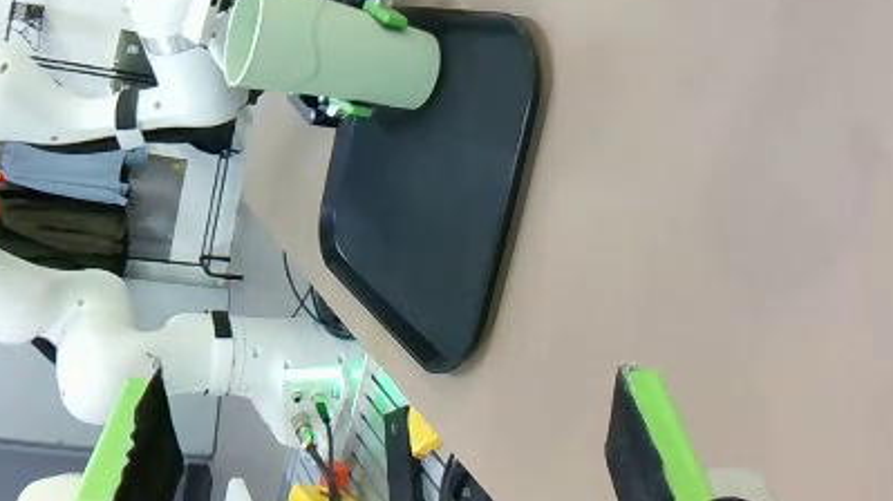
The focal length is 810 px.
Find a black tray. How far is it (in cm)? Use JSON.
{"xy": [424, 184], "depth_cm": 65.4}
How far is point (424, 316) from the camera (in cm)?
62.1
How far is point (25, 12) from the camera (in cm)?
393.3
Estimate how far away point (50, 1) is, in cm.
397.2
